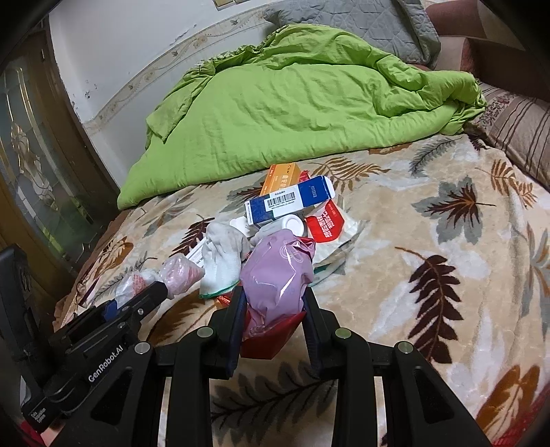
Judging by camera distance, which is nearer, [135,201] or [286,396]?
[286,396]

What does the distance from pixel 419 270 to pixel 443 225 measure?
0.281 feet

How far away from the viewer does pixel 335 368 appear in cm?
6.6

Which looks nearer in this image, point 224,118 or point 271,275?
point 271,275

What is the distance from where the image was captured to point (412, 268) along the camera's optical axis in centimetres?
18.5

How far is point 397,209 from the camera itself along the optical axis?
253mm

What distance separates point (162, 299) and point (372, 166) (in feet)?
1.216

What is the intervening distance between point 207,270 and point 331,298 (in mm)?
157

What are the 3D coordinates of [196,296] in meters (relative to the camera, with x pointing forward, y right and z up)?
(0.264, -0.101, -0.080)

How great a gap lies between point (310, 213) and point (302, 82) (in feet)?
1.573

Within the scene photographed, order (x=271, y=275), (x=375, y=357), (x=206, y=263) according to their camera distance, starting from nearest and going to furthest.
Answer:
(x=375, y=357)
(x=271, y=275)
(x=206, y=263)

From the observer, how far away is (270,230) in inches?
10.21

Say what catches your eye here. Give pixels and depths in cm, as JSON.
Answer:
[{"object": "purple bag", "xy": [275, 271], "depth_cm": 11.5}]

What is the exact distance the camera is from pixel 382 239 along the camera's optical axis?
22.8 centimetres

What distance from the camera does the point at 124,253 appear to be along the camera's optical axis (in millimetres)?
439

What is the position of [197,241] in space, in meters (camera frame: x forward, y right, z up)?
(0.363, -0.132, -0.006)

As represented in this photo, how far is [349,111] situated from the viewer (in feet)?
1.523

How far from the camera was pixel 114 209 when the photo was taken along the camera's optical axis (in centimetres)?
95.1
